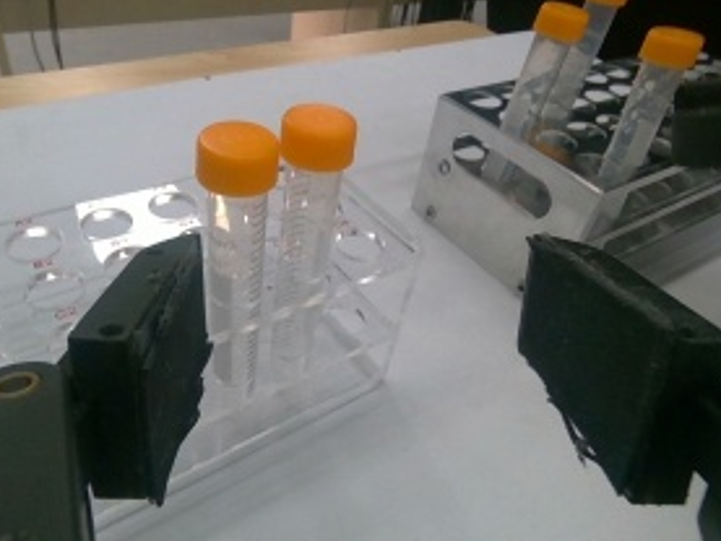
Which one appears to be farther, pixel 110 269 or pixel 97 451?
pixel 110 269

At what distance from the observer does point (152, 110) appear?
39.0cm

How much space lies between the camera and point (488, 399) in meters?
0.247

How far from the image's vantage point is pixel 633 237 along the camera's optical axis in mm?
303

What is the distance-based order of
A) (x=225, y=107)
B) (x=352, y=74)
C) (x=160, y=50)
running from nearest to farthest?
(x=225, y=107) → (x=352, y=74) → (x=160, y=50)

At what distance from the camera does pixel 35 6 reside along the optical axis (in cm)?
128.7

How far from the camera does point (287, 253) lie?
17.1cm

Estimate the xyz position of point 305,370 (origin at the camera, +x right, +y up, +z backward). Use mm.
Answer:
(-21, -37, -209)

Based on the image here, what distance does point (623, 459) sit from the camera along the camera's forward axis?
0.264ft

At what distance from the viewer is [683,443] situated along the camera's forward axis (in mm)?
77

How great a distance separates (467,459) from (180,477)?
0.354 ft

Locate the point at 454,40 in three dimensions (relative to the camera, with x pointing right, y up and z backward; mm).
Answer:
(105, 262, -652)

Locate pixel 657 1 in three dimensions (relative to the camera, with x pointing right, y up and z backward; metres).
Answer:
(0.566, 0.518, -1.136)

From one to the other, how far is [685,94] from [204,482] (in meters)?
0.258

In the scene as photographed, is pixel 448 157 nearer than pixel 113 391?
No

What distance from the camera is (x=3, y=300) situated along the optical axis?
153mm

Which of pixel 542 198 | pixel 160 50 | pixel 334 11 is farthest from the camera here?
pixel 160 50

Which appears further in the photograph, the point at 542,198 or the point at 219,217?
the point at 542,198

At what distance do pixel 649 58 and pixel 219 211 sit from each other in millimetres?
200

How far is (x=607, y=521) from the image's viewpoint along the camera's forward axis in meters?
0.213

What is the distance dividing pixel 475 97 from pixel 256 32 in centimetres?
237.6

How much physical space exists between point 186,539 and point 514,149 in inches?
8.51

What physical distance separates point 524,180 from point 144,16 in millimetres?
1487
